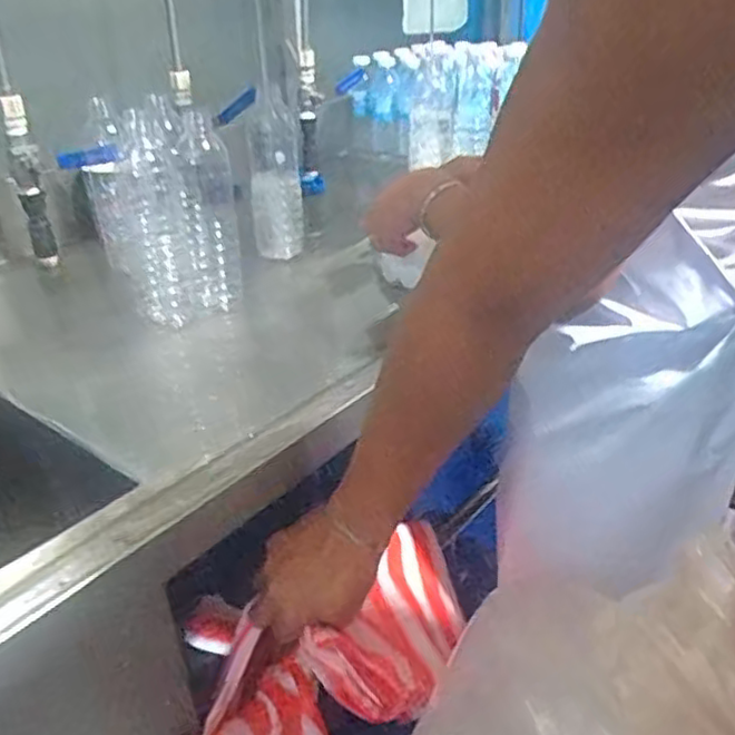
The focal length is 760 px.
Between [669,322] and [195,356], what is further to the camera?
[195,356]

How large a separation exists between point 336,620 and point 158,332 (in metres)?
0.373

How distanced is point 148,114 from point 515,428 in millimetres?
540

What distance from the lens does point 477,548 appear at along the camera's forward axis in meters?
1.186

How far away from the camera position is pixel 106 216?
1071 millimetres

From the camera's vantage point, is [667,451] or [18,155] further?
[18,155]

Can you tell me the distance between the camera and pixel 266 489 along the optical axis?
1.967 ft

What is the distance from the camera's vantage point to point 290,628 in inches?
24.94

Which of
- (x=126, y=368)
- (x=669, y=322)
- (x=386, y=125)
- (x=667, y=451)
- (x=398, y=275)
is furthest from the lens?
(x=386, y=125)

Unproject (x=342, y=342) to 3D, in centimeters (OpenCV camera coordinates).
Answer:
(-2.9, -2.9, 87.8)

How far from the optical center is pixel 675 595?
0.532 m

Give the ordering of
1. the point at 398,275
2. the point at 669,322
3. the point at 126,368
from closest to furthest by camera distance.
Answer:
the point at 669,322 → the point at 126,368 → the point at 398,275

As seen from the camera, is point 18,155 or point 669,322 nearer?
point 669,322

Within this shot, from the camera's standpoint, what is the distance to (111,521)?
0.547 meters

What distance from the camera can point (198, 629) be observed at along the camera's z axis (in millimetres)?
1068

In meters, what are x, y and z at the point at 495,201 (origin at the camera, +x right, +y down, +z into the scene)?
(0.065, -0.085, 0.385)

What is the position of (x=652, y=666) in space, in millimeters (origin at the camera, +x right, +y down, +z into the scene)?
(188, 197, 496)

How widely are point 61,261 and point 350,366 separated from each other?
531 millimetres

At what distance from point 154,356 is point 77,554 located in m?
0.313

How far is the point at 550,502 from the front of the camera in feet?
2.423

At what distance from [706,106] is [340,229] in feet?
4.097

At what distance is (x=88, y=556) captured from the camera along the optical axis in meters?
0.509

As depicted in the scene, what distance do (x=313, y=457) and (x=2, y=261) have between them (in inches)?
28.01
